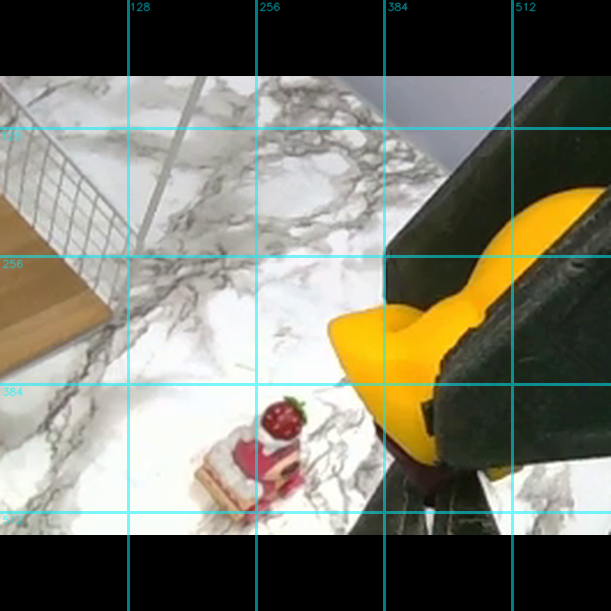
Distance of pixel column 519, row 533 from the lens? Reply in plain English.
It's about 56.7 cm away.

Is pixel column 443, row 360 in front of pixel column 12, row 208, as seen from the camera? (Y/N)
Y

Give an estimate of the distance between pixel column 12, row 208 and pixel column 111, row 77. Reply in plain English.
Estimated: 16.3 cm.

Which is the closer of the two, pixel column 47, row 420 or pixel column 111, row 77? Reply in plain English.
Pixel column 47, row 420 is in front.

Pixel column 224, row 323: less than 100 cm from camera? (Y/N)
Y

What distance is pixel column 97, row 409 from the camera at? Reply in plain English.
I'd say 51.8 cm.

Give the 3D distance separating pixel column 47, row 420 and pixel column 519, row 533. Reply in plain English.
Approximately 29.2 cm.

